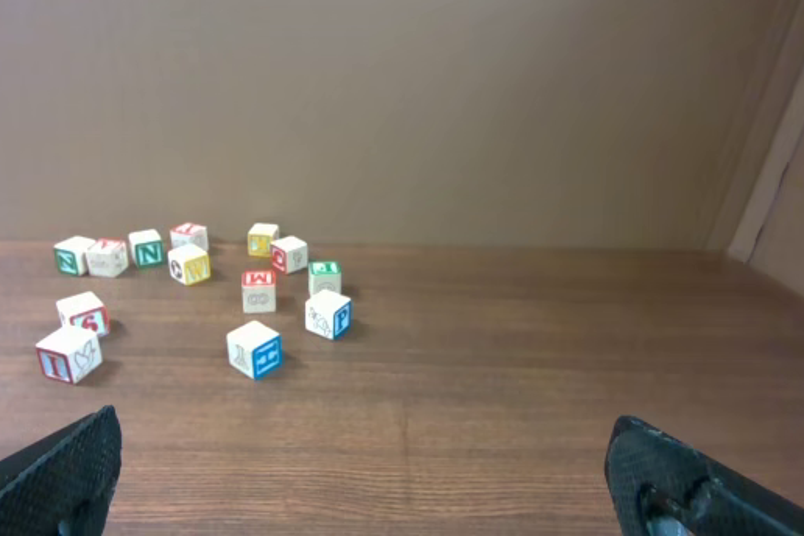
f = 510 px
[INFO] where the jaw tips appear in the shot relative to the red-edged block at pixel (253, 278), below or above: below
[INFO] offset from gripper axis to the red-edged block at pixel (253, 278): 0.11 m left / 0.15 m down
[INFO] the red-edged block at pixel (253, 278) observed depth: 0.48 m
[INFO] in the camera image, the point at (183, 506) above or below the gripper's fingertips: below
